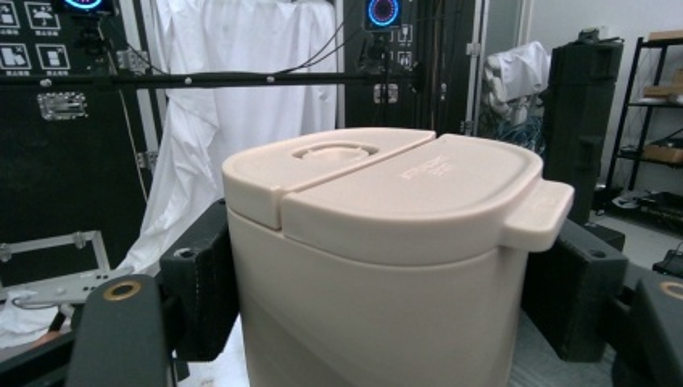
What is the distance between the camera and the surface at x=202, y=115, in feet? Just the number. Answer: 5.3
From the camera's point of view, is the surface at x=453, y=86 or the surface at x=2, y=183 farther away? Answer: surface at x=453, y=86
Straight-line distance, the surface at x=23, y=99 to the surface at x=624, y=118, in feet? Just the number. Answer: 11.2
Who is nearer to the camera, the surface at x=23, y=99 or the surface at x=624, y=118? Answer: surface at x=23, y=99
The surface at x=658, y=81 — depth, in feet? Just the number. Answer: 8.0
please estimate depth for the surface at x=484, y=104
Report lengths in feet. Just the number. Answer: 8.2
